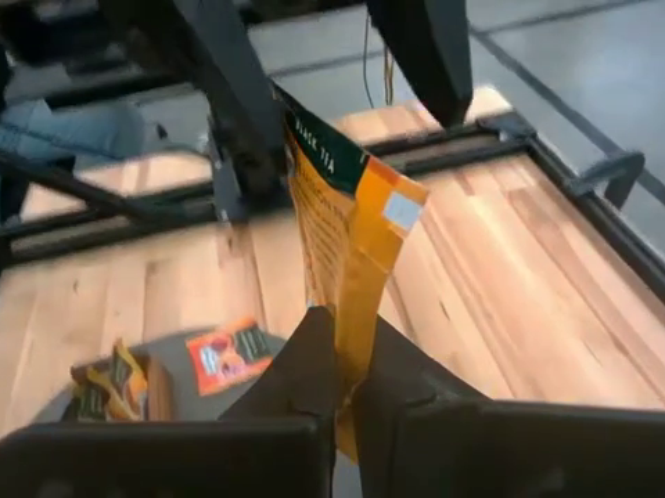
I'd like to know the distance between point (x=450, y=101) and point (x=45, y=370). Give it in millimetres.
The distance of point (x=450, y=101) from point (x=45, y=370) is about 512 mm.

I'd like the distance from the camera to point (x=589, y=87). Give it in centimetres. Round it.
Point (x=589, y=87) has a depth from the camera of 234 cm.

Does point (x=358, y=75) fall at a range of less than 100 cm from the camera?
no

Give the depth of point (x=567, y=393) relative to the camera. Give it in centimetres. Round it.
From where the picture was taken, point (x=567, y=393) is about 41 cm away.

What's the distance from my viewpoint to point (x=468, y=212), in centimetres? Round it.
Point (x=468, y=212) has a depth from the camera of 57 cm.

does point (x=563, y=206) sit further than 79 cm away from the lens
no

